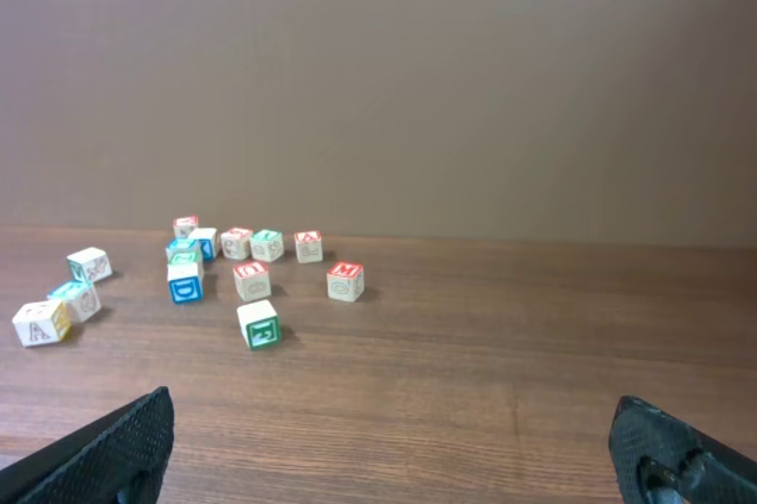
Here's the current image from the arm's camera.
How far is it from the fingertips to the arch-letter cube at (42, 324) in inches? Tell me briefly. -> 17.6 inches away.
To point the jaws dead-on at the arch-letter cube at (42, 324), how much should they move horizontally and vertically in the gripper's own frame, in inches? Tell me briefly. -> Go 12.6 inches to the left and 6.3 inches down.
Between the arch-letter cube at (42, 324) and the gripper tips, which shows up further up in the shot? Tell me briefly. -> In the shot, the arch-letter cube at (42, 324) appears further up.
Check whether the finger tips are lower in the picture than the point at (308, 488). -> No.
